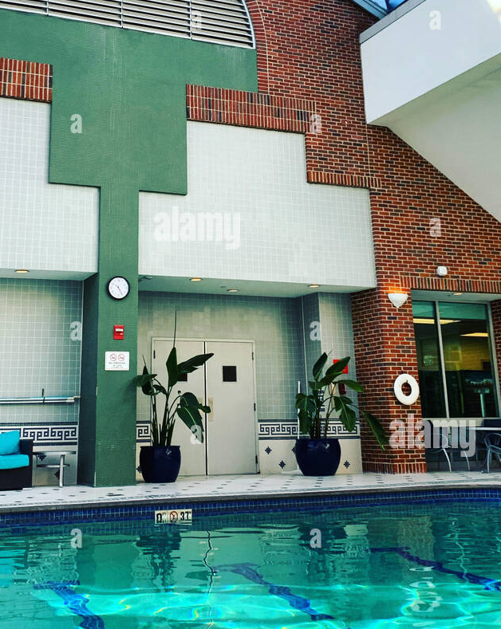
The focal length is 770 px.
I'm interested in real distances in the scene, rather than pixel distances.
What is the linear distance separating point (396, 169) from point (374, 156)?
1.35ft

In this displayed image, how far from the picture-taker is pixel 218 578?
16.3ft

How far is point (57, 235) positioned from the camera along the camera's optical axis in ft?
31.5

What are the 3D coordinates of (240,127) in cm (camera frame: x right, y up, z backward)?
(-14, 266, -1087)

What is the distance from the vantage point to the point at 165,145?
10.3m

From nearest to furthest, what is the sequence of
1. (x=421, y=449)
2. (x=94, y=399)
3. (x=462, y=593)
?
(x=462, y=593) < (x=94, y=399) < (x=421, y=449)

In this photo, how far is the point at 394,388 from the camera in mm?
11385

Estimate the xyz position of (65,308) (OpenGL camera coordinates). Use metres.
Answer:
(-2.53, 0.08, -10.42)

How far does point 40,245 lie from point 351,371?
509cm

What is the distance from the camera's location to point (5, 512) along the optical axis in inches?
288

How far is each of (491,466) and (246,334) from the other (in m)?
4.36

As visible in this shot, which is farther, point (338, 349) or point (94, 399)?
point (338, 349)

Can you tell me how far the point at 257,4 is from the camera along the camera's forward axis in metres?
11.3

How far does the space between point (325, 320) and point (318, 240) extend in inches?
52.5

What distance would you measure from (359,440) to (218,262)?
357 centimetres

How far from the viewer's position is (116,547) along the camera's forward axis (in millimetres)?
6248

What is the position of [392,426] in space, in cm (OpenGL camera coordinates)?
(201, -158, -1133)

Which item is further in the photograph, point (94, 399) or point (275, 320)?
point (275, 320)

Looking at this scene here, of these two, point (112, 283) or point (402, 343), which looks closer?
point (112, 283)

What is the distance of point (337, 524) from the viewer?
762 cm

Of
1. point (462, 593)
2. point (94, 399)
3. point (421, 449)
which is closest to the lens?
point (462, 593)

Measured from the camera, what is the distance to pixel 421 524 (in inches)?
295

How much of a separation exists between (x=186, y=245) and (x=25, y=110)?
272 centimetres
